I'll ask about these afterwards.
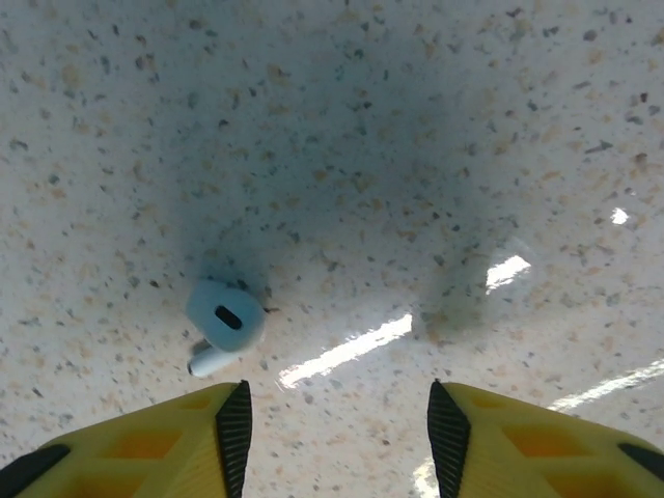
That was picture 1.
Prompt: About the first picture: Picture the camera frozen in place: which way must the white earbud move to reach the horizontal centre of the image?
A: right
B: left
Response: A

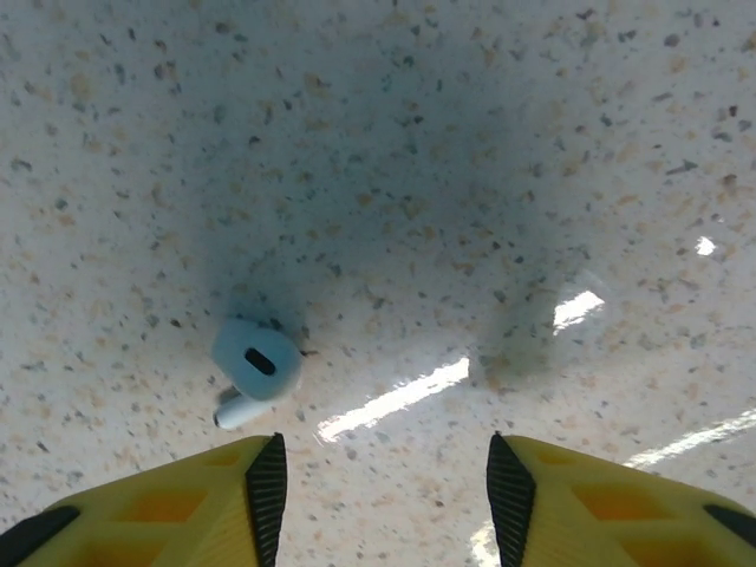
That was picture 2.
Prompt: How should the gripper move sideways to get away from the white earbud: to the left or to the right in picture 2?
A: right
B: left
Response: A

